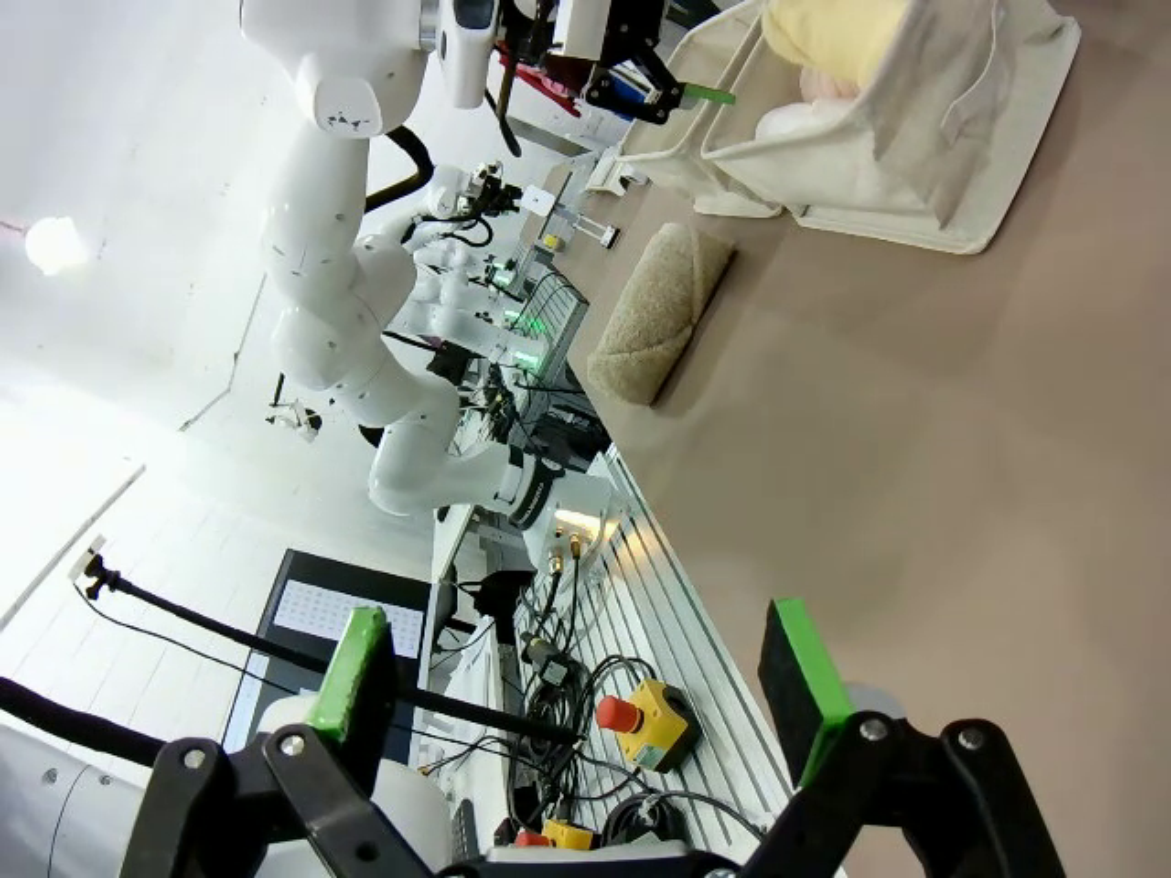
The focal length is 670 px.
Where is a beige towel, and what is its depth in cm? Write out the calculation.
Pixel: (661, 306)
Edges: (614, 396), (698, 233)
Size in the image = √((698 - 614)² + (396 - 233)²) = 183 px
Actual size ≈ 20.2 cm
Distance = focal length · actual size / size in the image = 670 · 20.2 / 183 = 74.0 cm
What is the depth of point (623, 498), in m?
1.10
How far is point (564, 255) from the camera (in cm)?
282.3
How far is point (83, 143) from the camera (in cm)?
355.5
